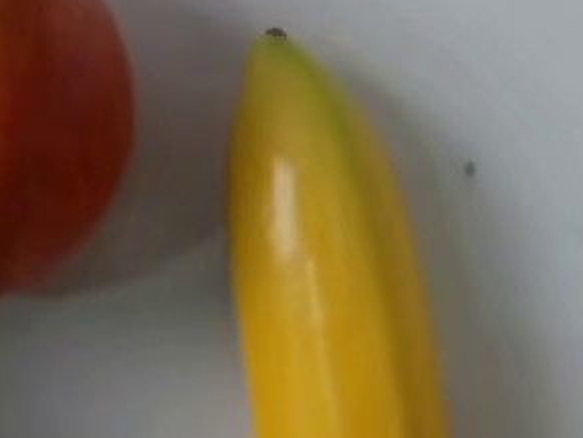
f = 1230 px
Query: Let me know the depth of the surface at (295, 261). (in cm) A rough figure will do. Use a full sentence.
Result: Relative to the camera, the surface at (295, 261) sits at a depth of 21 cm.
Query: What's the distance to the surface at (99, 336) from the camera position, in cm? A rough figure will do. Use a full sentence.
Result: From the viewpoint of this photo, the surface at (99, 336) is 27 cm away.
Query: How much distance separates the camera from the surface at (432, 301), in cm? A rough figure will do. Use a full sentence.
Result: The range from the camera to the surface at (432, 301) is 27 cm.
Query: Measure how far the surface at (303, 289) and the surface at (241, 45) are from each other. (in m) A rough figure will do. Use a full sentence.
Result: The surface at (303, 289) and the surface at (241, 45) sit about 0.07 m from each other.
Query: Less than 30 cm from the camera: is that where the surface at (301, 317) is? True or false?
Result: True.
